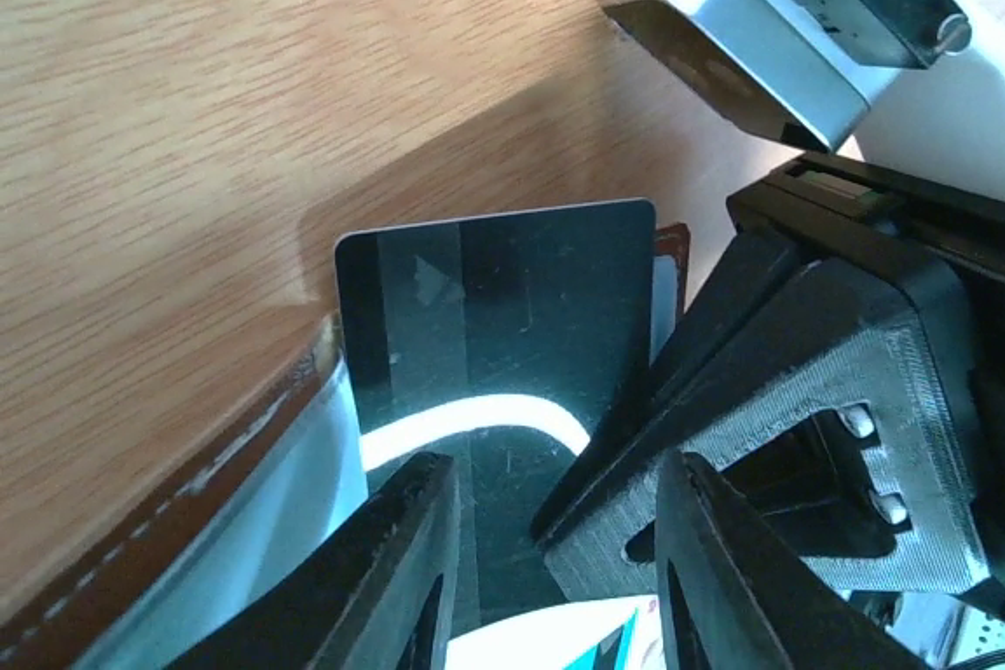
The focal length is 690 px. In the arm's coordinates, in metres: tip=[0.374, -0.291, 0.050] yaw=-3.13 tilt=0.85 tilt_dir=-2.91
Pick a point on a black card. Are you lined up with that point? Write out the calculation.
Black card: pixel (510, 316)
Spot straight below the gripper: (415, 407)
Error right in the image ≈ 0.016 m
Error up in the image ≈ 0.013 m
Image right, in the arm's axes = (cos(yaw), sin(yaw)) = (cos(-3.13), sin(-3.13)) = (-1.000, -0.012)
Image up, in the arm's axes = (-sin(yaw), cos(yaw)) = (0.012, -1.000)
Move = error right * image right + error up * image up = 0.016 * (-1.000, -0.012) + 0.013 * (0.012, -1.000) = (-0.016, -0.013) m
Goal = tip + move = (0.374, -0.291) + (-0.016, -0.013) = (0.358, -0.304) m
Length of the move = sqrt((-0.016)^2 + (-0.013)^2) = 0.021 m
Lined up (within 0.02 m)? 0.021 >= 0.02, so no
